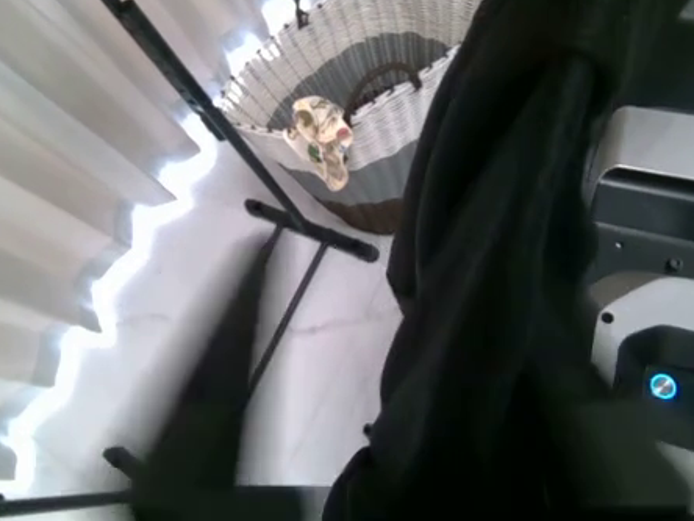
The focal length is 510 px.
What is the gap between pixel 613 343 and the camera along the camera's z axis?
0.320 m

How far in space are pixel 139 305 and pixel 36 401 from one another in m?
0.372

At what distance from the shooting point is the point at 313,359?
118.3 cm

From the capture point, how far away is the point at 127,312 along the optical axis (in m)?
1.368

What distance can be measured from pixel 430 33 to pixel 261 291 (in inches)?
28.06

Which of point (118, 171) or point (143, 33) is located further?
point (118, 171)

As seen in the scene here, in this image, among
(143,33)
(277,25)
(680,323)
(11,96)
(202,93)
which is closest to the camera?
(680,323)

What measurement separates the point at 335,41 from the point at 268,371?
75.6cm

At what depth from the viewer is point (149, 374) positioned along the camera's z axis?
1279 mm

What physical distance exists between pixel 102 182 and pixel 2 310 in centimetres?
39.4

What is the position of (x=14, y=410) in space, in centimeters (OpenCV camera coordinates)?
(-87.7, 39.7, 130.4)

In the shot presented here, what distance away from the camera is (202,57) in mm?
1436

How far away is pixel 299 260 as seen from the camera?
1.289m

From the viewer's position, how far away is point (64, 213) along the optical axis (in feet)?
3.998

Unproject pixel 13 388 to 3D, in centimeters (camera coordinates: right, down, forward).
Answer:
(-85.5, 32.9, 126.6)

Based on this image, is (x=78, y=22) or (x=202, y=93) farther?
(x=78, y=22)

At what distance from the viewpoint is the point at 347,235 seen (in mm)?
1267

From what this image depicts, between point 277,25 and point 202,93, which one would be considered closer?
point 202,93

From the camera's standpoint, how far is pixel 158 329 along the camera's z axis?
4.341 feet

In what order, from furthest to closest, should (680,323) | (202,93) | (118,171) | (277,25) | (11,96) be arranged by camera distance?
(277,25) > (118,171) > (11,96) > (202,93) > (680,323)

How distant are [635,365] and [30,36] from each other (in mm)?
1209

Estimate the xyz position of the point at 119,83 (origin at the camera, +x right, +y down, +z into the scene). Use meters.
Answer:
(-0.560, -0.436, 1.227)

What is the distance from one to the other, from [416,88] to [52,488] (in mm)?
1258
